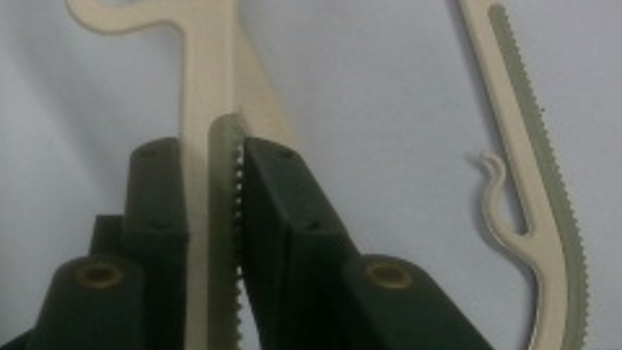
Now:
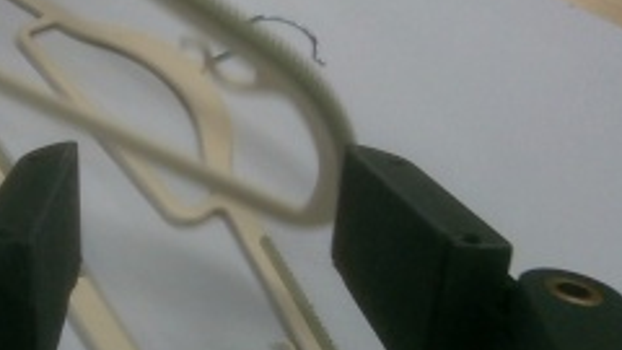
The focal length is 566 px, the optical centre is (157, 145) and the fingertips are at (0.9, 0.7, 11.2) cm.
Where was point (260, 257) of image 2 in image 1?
[484, 34]
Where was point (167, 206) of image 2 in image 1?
out of view
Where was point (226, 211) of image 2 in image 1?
out of view
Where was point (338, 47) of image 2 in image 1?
out of view
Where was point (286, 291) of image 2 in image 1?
[510, 88]
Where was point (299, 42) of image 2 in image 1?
out of view
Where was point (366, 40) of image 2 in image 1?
out of view
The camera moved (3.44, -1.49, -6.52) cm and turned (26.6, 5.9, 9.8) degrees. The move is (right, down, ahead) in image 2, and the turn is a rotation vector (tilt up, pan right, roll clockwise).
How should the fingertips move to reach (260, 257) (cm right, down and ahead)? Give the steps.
Match in image 1: (484, 34)
Lens distortion: small
Corrected for the turn = (484, 34) rotated by (-26.6, -5.9, -9.8) degrees = (409, 252)
Shift in x = 409 − 260 = 149 px
Pixels from centre = 409 − 157 = 252 px
Depth = (focal length × move right − pixels from centre × move ahead) / shift = (566 × 3.44 − 252 × (-6.52)) / 149 = (1947.04 − (-1643.04)) / 149 = 3590.08 / 149 = 24.1 cm
Right of the camera = (x − centre x) × depth / focal length = (260 − 157) × 24.1 / 566 = 4.4 cm
Down from the camera = (y − centre y) × depth / focal length = (257 − 145) × 24.1 / 566 = 4.8 cm
Offset = (right, down, depth) − fingertips = (4.4, 4.8, 24.1) − (0.9, 0.7, 11.2) = (3.5, 4.1, 12.9) cm
Between the fingers? no
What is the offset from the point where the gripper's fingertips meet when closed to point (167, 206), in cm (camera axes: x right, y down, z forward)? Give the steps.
Match in image 1: out of view, so can't triangulate
Estimated depth ≈ 25.3 cm
Right of the camera = (x − centre x) × depth / focal length = (167 − 157) × 25.3 / 566 = 0.4 cm
Down from the camera = (y − centre y) × depth / focal length = (206 − 145) × 25.3 / 566 = 2.7 cm
Offset = (right, down, depth) − fingertips = (0.4, 2.7, 25.3) − (0.9, 0.7, 11.2) = (-0.5, 2.0, 14.1) cm
Between the fingers? no
